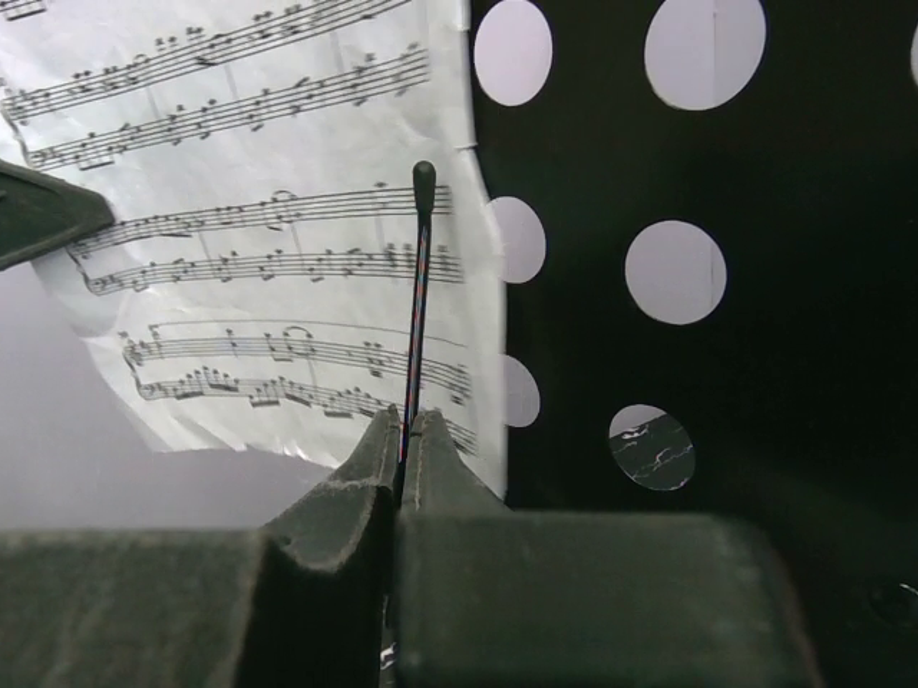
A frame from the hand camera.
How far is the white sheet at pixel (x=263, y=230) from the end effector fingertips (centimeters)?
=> 10.5
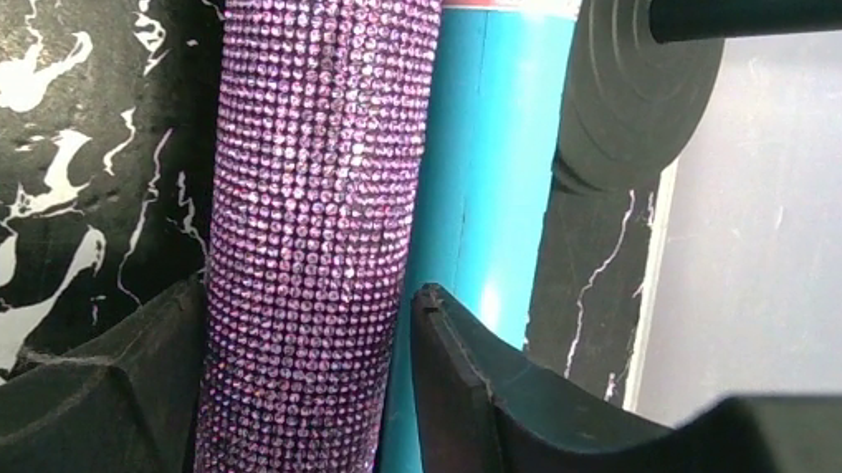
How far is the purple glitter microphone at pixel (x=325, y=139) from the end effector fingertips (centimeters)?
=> 4.0
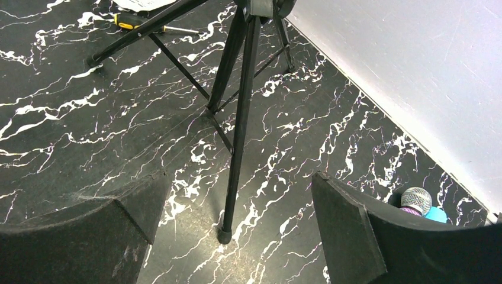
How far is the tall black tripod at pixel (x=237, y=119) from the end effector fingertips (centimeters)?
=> 13.5
